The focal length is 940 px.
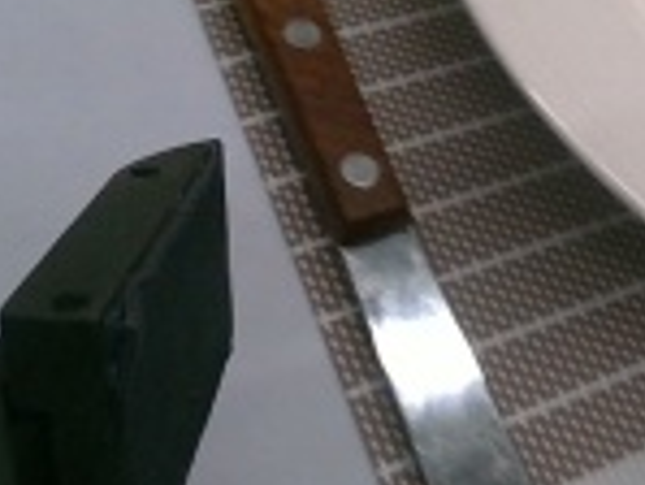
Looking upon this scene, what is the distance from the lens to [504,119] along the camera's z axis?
173 mm

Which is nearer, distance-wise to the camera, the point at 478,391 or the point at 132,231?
the point at 132,231

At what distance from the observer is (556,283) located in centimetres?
16.0

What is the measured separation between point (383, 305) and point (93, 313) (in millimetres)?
89

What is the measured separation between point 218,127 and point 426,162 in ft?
0.122

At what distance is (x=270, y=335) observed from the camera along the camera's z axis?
153 mm

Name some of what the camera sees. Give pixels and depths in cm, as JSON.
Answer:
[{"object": "wooden handle", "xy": [283, 6], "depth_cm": 16.6}]

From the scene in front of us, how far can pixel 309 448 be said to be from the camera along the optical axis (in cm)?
14.7

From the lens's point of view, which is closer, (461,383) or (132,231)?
(132,231)

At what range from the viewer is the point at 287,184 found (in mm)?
163

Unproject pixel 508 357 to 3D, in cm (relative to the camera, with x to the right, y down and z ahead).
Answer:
(3.1, 1.9, 15.5)

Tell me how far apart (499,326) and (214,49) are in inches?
2.83

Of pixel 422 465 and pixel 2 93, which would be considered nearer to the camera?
pixel 422 465

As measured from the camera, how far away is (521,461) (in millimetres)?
146

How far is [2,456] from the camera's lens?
0.063m

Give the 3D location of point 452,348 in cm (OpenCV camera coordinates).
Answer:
(2.1, 1.7, 15.3)

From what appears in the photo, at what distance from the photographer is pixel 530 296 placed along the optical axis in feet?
0.522

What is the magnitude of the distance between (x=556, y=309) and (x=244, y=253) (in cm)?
5.4
